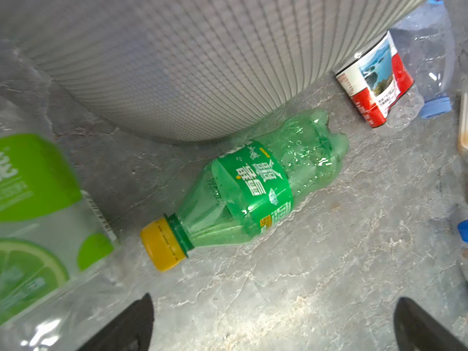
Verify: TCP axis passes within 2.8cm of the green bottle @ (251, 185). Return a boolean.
True
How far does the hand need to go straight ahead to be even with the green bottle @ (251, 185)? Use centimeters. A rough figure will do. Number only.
7
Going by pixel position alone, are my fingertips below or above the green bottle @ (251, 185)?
Below
